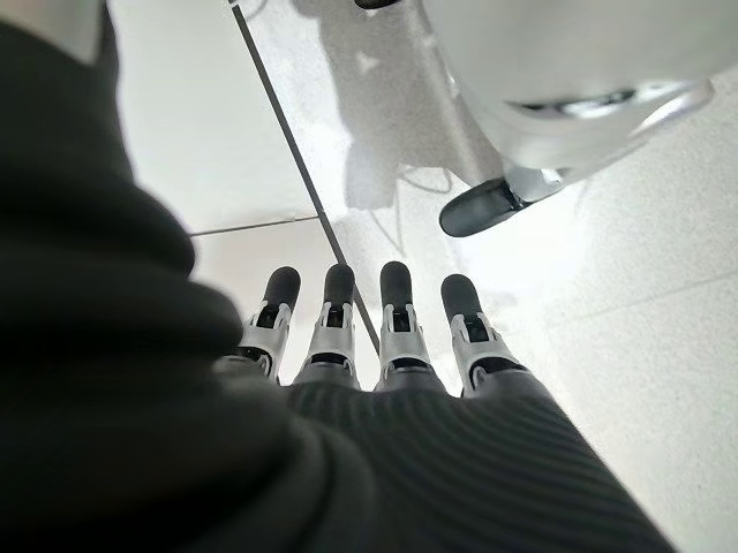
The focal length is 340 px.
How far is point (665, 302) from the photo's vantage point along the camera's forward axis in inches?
19.35

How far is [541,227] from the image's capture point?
0.519 meters

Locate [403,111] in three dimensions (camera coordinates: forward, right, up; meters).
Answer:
(0.535, 0.100, 0.264)

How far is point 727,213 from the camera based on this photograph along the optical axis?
17.70 inches

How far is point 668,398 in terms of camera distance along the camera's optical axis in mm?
512

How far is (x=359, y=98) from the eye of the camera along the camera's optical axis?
0.546 m

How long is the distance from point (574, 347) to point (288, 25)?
686mm

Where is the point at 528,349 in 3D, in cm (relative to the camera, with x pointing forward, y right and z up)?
(55.6, 30.8, -11.4)

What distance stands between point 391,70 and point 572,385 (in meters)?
0.574

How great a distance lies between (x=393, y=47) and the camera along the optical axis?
0.520 m

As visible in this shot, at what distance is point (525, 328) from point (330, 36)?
561mm

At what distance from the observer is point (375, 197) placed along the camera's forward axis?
22.40 inches

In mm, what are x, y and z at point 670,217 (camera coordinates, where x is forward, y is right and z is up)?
(471, 463, 87)

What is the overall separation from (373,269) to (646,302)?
0.407 metres

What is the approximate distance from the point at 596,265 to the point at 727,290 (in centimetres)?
17.1

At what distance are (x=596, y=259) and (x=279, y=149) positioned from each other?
490 millimetres

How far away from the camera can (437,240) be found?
558mm

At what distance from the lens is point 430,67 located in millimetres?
513
